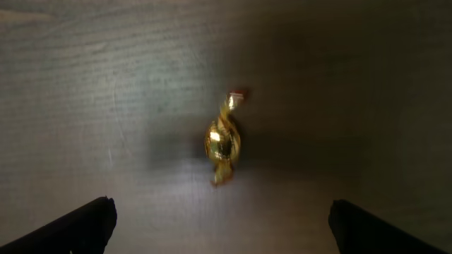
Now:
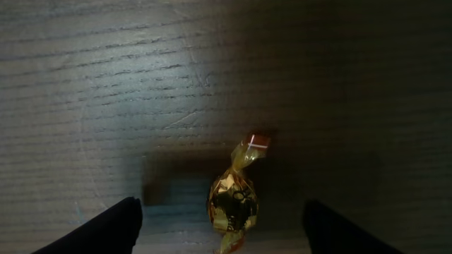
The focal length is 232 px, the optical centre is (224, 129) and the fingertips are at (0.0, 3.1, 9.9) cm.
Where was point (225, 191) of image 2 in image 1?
[215, 130]
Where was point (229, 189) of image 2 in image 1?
[218, 129]
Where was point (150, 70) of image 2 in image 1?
[163, 50]
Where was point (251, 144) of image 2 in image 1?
[231, 94]
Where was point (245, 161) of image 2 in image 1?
[229, 109]
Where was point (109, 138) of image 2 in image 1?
[134, 101]
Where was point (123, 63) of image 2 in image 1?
[143, 46]
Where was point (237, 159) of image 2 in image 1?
[223, 109]
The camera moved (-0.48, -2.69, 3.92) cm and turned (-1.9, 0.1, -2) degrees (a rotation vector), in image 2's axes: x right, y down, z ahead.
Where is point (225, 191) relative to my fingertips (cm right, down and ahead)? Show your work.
In image 1: (215, 130)
Lens distortion: small
Corrected for the turn = (215, 130) rotated by (1.9, -0.1, 2) degrees = (215, 122)
Disparity in y = 122 − 191 = -69 px
Pixels from centre = 122 − 129 = -7 px
Depth = (focal length × move down − pixels from centre × move ahead) / disparity = (232 × (-2.69) − (-7) × 3.92) / (-69) = (-624.08 − (-27.44)) / (-69) = -596.64 / (-69) = 8.6 cm
Right of the camera = (x − centre x) × depth / focal length = (225 − 224) × 8.6 / 232 = 0.0 cm
Down from the camera = (y − centre y) × depth / focal length = (191 − 129) × 8.6 / 232 = 2.3 cm
From the fingertips = (right, down, depth) − fingertips = (0.0, 2.3, 8.6) − (0.0, 3.1, 9.9) = (0.0, -0.8, -1.3) cm
Would closing now pinch that exact spot? maybe
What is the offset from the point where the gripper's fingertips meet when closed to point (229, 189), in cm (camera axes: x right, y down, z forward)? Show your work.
In image 1: (218, 129)
Lens distortion: small
Corrected for the turn = (218, 129) rotated by (1.9, -0.1, 2) degrees = (218, 121)
Disparity in y = 121 − 189 = -68 px
Pixels from centre = 121 − 129 = -8 px
Depth = (focal length × move down − pixels from centre × move ahead) / disparity = (232 × (-2.69) − (-8) × 3.92) / (-68) = (-624.08 − (-31.36)) / (-68) = -592.72 / (-68) = 8.7 cm
Right of the camera = (x − centre x) × depth / focal length = (229 − 224) × 8.7 / 232 = 0.2 cm
Down from the camera = (y − centre y) × depth / focal length = (189 − 129) × 8.7 / 232 = 2.2 cm
From the fingertips = (right, down, depth) − fingertips = (0.2, 2.2, 8.7) − (0.0, 3.1, 9.9) = (0.2, -0.9, -1.2) cm
Would closing now pinch that exact spot? maybe
